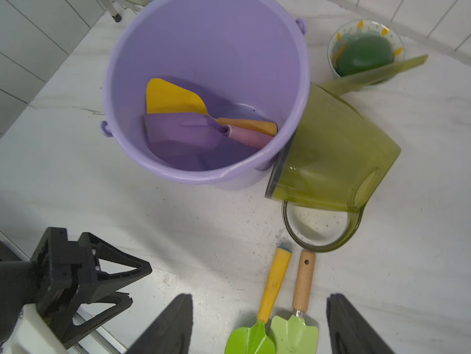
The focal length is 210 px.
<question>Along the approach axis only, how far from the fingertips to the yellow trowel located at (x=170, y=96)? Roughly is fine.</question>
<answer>24 centimetres</answer>
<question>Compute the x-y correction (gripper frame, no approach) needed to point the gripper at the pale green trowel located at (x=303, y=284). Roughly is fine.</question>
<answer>6 centimetres right and 17 centimetres down</answer>
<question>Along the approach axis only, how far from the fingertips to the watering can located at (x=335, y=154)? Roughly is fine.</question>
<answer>20 centimetres</answer>
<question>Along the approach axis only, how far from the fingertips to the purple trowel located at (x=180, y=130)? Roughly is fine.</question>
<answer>19 centimetres</answer>
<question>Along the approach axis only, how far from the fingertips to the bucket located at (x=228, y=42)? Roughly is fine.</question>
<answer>27 centimetres</answer>
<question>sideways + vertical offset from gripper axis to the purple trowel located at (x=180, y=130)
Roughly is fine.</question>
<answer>10 centimetres left and 3 centimetres up</answer>
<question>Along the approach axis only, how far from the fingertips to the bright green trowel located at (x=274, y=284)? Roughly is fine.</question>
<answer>15 centimetres</answer>
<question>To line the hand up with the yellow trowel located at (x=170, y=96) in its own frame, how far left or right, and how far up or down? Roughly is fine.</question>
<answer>12 centimetres left and 6 centimetres up</answer>
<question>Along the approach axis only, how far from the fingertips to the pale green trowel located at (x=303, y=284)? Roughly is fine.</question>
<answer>15 centimetres</answer>
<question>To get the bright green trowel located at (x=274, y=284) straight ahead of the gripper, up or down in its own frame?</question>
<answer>down</answer>
